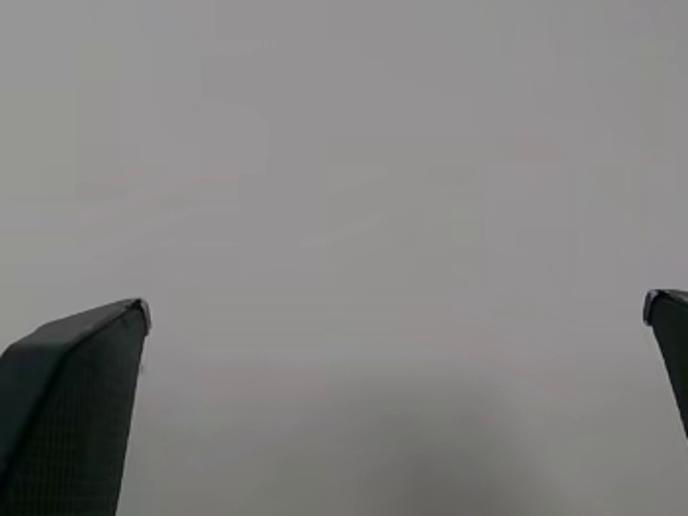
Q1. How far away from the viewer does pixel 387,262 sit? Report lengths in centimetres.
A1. 19 cm from the camera.

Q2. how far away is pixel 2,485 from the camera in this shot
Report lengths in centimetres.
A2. About 6 cm.

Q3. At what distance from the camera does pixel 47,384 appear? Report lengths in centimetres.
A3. It's roughly 7 cm from the lens.

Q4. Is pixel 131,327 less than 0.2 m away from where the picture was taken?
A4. Yes

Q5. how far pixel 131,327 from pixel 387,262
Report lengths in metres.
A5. Roughly 0.10 m.

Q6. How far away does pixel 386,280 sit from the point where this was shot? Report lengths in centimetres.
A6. Maybe 18 cm.

